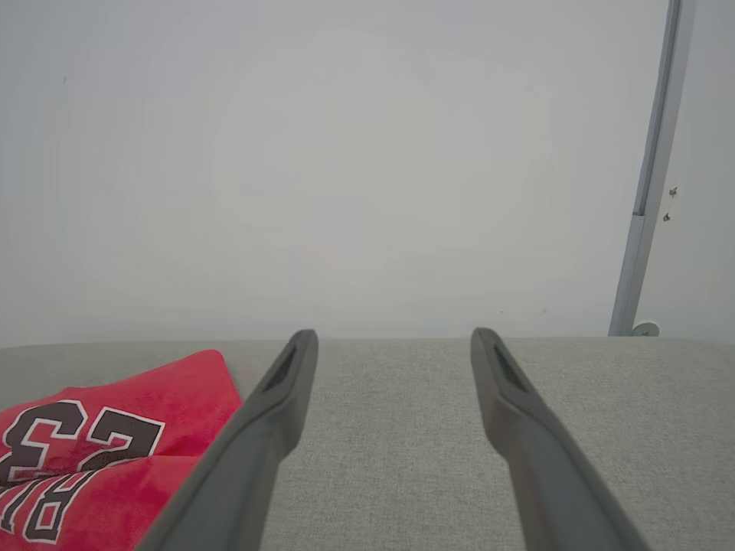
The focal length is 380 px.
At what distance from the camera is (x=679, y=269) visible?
0.59 m

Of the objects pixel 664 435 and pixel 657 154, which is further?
pixel 657 154

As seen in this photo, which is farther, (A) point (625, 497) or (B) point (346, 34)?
(B) point (346, 34)

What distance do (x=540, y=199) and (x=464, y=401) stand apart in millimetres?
328

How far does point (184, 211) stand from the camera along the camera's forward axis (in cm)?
57.3

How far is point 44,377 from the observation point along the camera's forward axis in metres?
0.47

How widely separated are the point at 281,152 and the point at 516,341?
0.39 metres

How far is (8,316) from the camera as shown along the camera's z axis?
0.67m

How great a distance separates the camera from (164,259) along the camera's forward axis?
1.989ft

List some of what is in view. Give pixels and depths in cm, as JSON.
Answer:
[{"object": "pale wall", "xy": [357, 152], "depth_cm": 52.2}, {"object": "garment", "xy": [49, 451], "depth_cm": 26.7}]

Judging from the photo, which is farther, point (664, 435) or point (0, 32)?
point (0, 32)

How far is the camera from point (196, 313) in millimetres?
640

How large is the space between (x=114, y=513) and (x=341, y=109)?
468mm

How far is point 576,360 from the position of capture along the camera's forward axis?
1.283ft

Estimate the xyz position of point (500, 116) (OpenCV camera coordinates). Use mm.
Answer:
(173, -207, 489)

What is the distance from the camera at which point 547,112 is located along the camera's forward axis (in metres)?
0.48

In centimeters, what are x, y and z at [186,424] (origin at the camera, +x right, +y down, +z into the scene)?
(-14.7, 12.1, 31.5)

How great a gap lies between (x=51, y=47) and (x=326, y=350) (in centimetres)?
53.6
